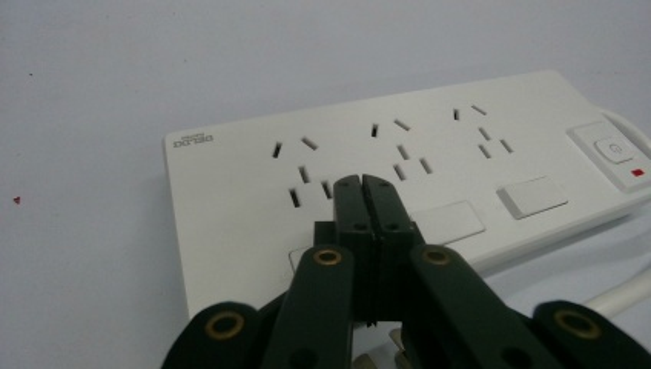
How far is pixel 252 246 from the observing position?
112 mm

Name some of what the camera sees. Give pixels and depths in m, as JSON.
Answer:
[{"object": "switch", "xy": [611, 151], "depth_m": 0.157}]

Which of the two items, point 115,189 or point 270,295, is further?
point 115,189

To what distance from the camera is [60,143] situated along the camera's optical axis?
0.503 feet

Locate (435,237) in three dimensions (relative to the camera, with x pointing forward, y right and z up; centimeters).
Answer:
(12.0, 3.9, -1.9)

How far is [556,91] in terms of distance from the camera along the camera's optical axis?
182mm

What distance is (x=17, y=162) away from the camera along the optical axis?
0.15m

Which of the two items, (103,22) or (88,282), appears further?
(103,22)

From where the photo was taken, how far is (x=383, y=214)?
0.08 meters

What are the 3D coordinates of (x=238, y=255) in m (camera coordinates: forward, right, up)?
(0.110, -0.029, -0.023)

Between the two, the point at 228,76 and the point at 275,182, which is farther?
the point at 228,76

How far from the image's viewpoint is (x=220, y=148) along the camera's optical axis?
0.13 metres

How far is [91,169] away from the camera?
5.82 inches

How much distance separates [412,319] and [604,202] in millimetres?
123

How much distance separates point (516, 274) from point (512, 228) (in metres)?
0.03

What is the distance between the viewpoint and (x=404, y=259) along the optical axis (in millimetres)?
78

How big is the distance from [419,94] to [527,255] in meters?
0.09

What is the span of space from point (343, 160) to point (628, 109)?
0.711 ft
